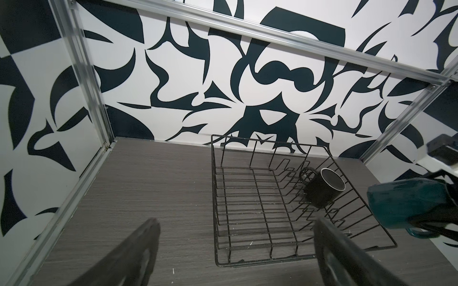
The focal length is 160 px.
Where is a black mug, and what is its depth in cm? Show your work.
Position in the image: (325, 187)
Opposite edges: (305, 193), (334, 171)
Size in pixels = sqrt((334 - 305)^2 + (193 - 171)^2) = 36 px
Actual size ≈ 11.3 cm
Distance = focal length * actual size / size in pixels = 160 * 11.3 / 36 = 50.2 cm
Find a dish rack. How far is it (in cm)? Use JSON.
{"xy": [264, 217], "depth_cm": 46.7}
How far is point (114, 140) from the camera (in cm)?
54.5
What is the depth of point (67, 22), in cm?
34.9
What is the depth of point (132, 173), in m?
0.470
